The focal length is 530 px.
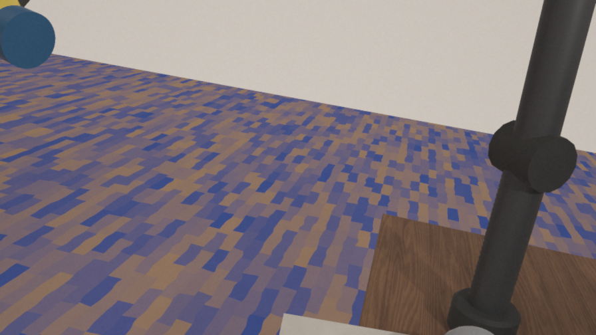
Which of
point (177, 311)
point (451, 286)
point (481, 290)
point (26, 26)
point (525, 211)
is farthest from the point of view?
point (177, 311)

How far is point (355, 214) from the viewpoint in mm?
2596

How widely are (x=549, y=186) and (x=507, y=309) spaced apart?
14.1 cm

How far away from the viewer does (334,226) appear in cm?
243.3

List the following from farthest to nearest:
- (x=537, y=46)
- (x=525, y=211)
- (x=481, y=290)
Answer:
(x=481, y=290) > (x=525, y=211) > (x=537, y=46)

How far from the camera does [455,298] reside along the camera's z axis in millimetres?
556

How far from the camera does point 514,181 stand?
492 millimetres

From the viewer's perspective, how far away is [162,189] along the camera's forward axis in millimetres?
2561

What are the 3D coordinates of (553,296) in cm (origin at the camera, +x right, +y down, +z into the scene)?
(31.6, 16.0, 65.7)

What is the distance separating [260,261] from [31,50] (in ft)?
5.95

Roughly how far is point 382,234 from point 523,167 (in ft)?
1.03

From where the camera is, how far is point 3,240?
1.94m

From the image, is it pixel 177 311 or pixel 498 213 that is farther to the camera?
pixel 177 311

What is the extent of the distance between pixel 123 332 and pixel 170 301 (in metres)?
0.20

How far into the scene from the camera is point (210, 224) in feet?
7.49

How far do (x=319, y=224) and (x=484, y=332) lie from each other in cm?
198.2

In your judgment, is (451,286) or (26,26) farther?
(451,286)

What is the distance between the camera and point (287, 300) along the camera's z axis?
5.956ft

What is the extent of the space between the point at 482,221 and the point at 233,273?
143.4 centimetres

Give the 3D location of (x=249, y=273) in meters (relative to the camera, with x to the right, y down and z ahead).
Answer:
(-0.177, 0.389, 1.949)

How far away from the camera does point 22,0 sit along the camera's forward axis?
0.35 meters

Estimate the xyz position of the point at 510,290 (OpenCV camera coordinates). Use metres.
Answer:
(0.210, 0.121, 0.526)

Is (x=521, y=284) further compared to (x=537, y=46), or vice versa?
(x=521, y=284)
